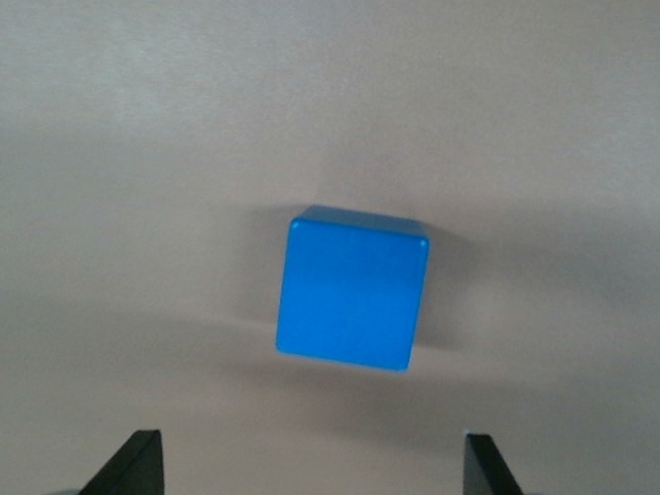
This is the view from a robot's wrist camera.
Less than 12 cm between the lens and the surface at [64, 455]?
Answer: No
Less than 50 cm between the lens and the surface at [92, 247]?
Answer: Yes
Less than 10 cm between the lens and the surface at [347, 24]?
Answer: No
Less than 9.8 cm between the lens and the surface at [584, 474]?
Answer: No
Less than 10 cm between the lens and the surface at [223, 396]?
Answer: No
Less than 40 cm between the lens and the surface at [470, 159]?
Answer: Yes
